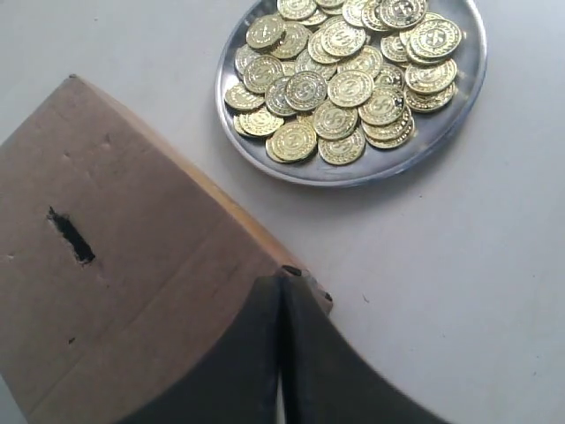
Operator: Measure the width of the coin at pixel [350, 88] from the image. [inches]
Robot: About 1.3 inches.
Operator: In three-dimensional space, how far apart are the plate at pixel [438, 127] and the coin at pixel [350, 88]? [inches]
Robot: About 2.9 inches.
Operator: What depth would a depth sensor at the camera report for the coin at pixel [350, 88]? [inches]
Robot: About 13.1 inches.
Operator: Camera distance of the plate? [inches]
Robot: About 11.8 inches.
